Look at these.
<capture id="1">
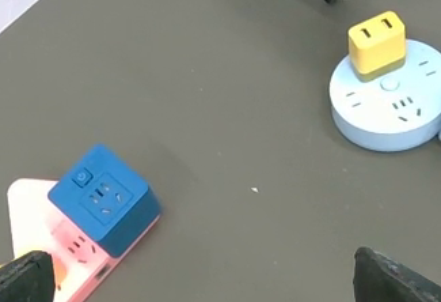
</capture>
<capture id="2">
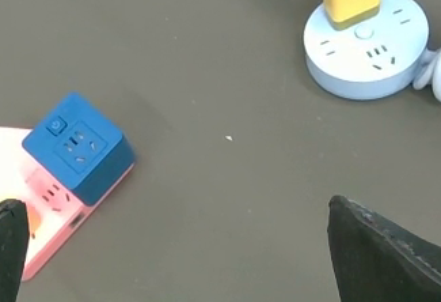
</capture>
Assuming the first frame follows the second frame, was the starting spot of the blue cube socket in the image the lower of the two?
no

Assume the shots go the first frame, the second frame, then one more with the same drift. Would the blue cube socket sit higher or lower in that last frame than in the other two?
higher

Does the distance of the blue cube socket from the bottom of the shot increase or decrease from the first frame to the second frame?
increase

